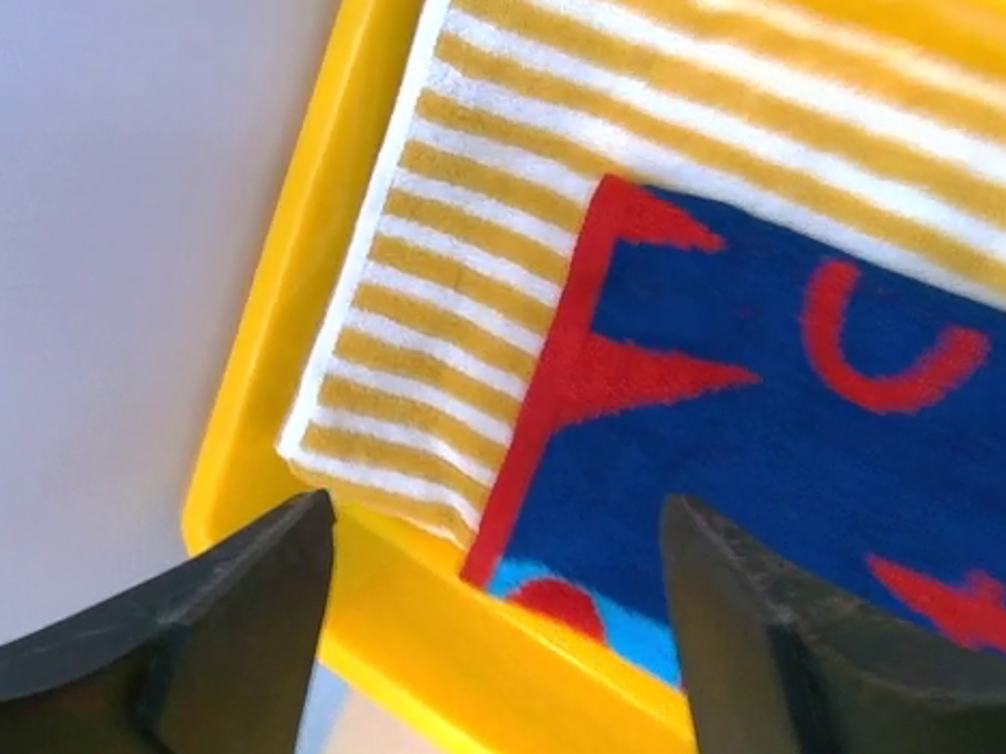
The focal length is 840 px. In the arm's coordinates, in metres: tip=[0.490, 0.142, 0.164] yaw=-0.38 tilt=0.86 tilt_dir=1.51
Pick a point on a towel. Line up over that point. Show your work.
Towel: at (974, 469)
Spot straight below the gripper: (629, 446)
Offset right in the picture ≈ 0.090 m
Offset up in the picture ≈ -0.003 m
Picture right, in the arm's axes = (cos(yaw), sin(yaw)) = (cos(-0.38), sin(-0.38)) = (0.929, -0.371)
Picture up, in the arm's axes = (-sin(yaw), cos(yaw)) = (0.371, 0.929)
Move = offset right × picture right + offset up × picture up = 0.090 × (0.929, -0.371) + (-0.003) × (0.371, 0.929) = (0.082, -0.036) m
Goal = tip + move = (0.490, 0.142) + (0.082, -0.036) = (0.572, 0.106) m
Length of the move = √(0.082² + (-0.036)²) = 0.090 m
Lined up before the move (within 0.02 m)? 0.090 ≥ 0.02, so no
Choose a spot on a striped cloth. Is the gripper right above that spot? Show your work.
Striped cloth: at (572, 63)
Spot straight below the gripper: (629, 446)
Offset right in the picture ≈ -0.015 m
Offset up in the picture ≈ 0.108 m
Picture right, in the arm's axes = (cos(yaw), sin(yaw)) = (cos(-0.38), sin(-0.38)) = (0.929, -0.371)
Picture up, in the arm's axes = (-sin(yaw), cos(yaw)) = (0.371, 0.929)
Move = offset right × picture right + offset up × picture up = -0.015 × (0.929, -0.371) + 0.108 × (0.371, 0.929) = (0.026, 0.106) m
Goal = tip + move = (0.490, 0.142) + (0.026, 0.106) = (0.516, 0.248) m
Length of the move = √(0.026² + 0.106²) = 0.109 m
Lined up (within 0.02 m)? 0.109 ≥ 0.02, so no
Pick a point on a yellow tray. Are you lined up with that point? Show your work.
Yellow tray: at (581, 737)
Spot straight below the gripper: (629, 446)
Offset right in the picture ≈ -0.017 m
Offset up in the picture ≈ -0.093 m
Picture right, in the arm's axes = (cos(yaw), sin(yaw)) = (cos(-0.38), sin(-0.38)) = (0.929, -0.371)
Picture up, in the arm's axes = (-sin(yaw), cos(yaw)) = (0.371, 0.929)
Move = offset right × picture right + offset up × picture up = -0.017 × (0.929, -0.371) + (-0.093) × (0.371, 0.929) = (-0.050, -0.080) m
Goal = tip + move = (0.490, 0.142) + (-0.050, -0.080) = (0.440, 0.062) m
Length of the move = √((-0.050)² + (-0.080)²) = 0.094 m
Lined up (within 0.02 m)? 0.094 ≥ 0.02, so no
